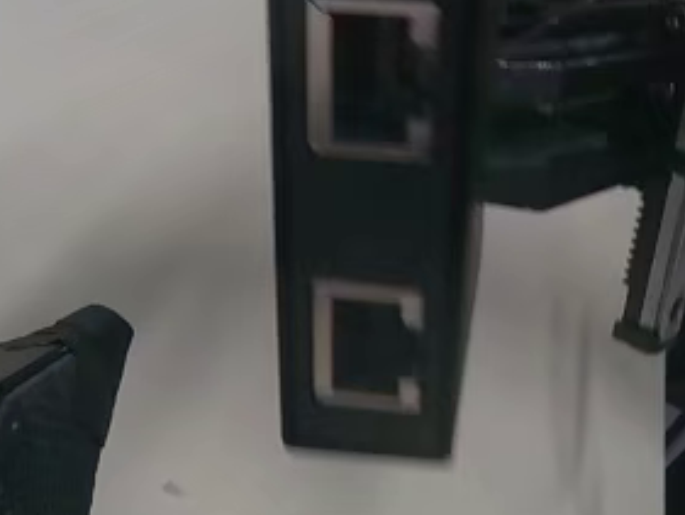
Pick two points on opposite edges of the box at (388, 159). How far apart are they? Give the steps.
Real span ≈ 2.0 cm
Opposite edges: (270, 157), (472, 162)
Span in the image = sqrt((472 - 270)^2 + (162 - 157)^2) = 202 px
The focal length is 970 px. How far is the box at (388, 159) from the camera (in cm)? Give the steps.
Distance = focal length * real span / span in the image = 970 * 2.0 / 202 = 9.6 cm
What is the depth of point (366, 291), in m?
0.102
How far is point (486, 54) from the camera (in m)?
0.093
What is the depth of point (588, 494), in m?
0.345
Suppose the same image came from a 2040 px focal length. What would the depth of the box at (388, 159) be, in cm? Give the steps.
Distance = focal length * real span / span in the image = 2040 * 2.0 / 202 = 20.2 cm
